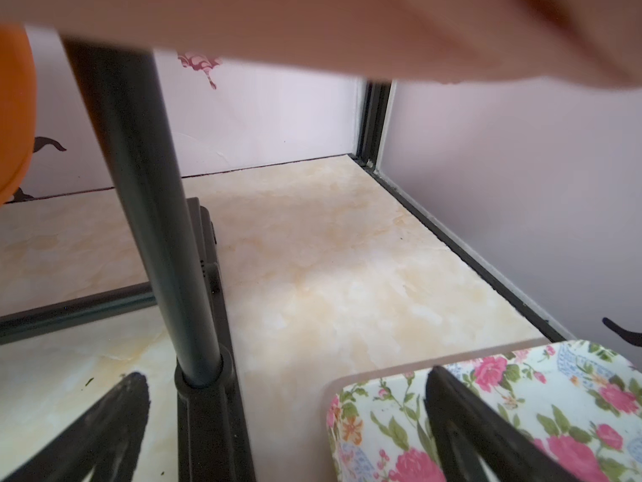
distance from fingertips to the rack post at <154, 200>?
Answer:
The distance from the fingertips to the rack post at <154, 200> is 8 cm.
Before approaching the floral tray at <550, 416>, how far must I move horizontally and vertically to be lined up?
Answer:
Lining up the fingers on the floral tray at <550, 416> means moving them 17 cm to the right and 10 cm down.
Tell me the along-axis distance from the gripper's tips to the floral tray at <550, 416>.
Answer:
Counting only the direction the gripper points, the floral tray at <550, 416> is ahead of the jaw tips by 5 cm.
